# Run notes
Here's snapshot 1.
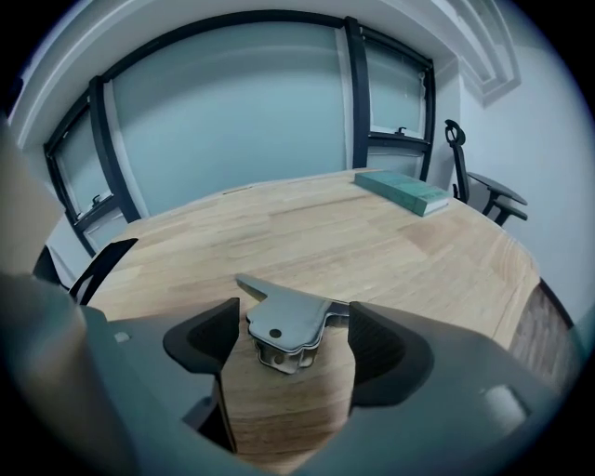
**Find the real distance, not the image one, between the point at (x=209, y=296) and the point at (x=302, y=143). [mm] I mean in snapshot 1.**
around 911 mm

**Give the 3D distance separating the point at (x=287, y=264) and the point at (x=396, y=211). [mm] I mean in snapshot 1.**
around 263 mm

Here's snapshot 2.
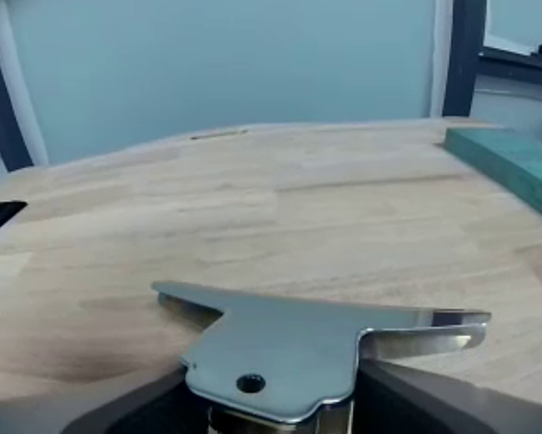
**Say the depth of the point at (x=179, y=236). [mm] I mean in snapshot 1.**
around 278 mm

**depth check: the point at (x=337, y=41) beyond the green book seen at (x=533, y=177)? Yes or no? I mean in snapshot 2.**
yes

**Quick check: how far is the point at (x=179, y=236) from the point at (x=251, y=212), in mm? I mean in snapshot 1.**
around 185 mm

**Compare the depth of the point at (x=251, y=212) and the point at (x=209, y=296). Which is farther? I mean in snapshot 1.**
the point at (x=251, y=212)

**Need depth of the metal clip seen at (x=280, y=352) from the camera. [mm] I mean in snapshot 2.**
around 94 mm

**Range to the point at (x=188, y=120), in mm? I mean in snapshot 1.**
around 532 mm

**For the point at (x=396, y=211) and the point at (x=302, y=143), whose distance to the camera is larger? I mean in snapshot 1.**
the point at (x=302, y=143)

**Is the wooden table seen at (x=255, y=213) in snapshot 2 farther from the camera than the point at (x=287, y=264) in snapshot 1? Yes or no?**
yes

